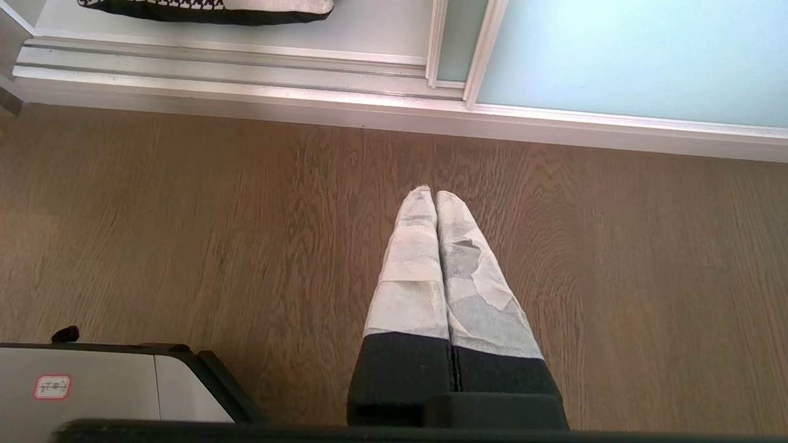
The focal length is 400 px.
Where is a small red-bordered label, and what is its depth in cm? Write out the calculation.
Pixel: (51, 386)
Edges: (34, 387), (70, 387)
Size in pixels = 70 - 34 = 36 px
Physical size ≈ 3.5 cm
Depth = focal length * physical size / size in pixels = 400 * 3.5 / 36 = 38.9 cm
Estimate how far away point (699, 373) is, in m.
0.642
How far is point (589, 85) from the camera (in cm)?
60.4
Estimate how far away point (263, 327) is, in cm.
64.5
